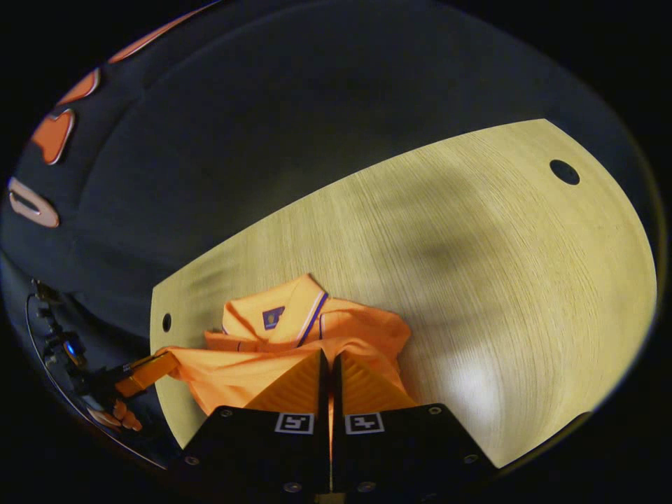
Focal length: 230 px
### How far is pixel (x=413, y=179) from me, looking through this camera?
Approx. 0.280m

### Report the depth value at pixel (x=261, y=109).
Approx. 0.183m

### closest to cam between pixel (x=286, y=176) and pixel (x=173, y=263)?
Pixel (x=286, y=176)

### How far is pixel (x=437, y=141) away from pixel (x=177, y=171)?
Approx. 0.377m

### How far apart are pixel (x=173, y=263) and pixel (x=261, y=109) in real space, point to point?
Approx. 0.446m

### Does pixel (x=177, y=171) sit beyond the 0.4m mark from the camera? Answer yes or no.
No

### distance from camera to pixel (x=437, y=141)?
Approx. 0.287m

